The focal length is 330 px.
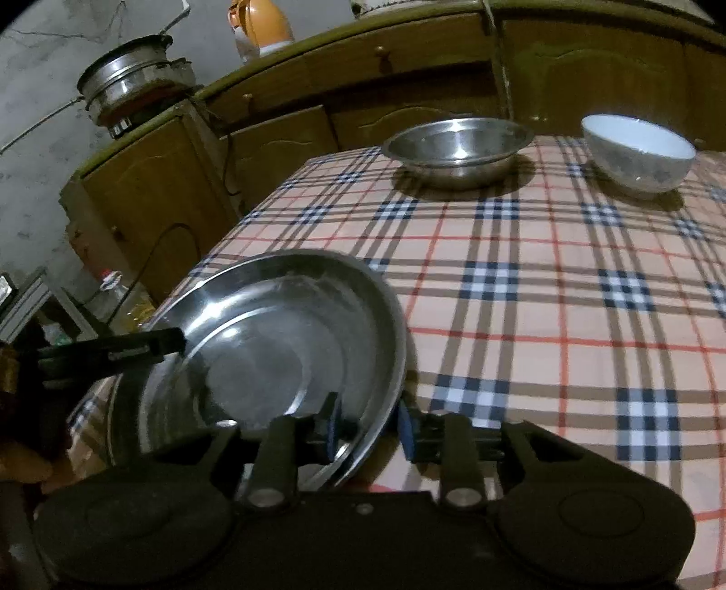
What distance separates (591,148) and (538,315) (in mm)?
201

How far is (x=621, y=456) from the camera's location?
0.367ft

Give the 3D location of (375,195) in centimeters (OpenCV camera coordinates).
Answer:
(1.2, -13.5, 35.6)

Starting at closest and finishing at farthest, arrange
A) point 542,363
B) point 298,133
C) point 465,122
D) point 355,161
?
point 542,363 → point 465,122 → point 355,161 → point 298,133

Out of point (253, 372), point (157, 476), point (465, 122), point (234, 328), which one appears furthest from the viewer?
point (465, 122)

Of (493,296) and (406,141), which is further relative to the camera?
(406,141)

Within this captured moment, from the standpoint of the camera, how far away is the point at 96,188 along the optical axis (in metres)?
0.700

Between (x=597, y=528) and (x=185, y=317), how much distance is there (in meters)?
0.255

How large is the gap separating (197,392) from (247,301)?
0.074m

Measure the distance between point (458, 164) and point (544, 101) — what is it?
0.384 m

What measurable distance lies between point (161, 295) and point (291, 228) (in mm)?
864

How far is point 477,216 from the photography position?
0.898ft

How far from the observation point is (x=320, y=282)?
0.704 ft

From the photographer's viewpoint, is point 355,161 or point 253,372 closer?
point 253,372

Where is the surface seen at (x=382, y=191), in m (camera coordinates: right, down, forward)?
(0.020, -0.141, 0.357)

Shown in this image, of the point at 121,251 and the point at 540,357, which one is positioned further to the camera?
the point at 121,251

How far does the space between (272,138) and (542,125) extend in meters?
0.612

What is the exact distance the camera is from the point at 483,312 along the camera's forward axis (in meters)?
0.198

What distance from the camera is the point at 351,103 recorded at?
60.7 cm

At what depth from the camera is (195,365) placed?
0.206 metres

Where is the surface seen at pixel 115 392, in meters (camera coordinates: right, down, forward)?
(-0.158, 0.047, 0.167)

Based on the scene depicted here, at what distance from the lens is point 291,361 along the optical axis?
191mm

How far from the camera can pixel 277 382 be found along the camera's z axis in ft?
0.605
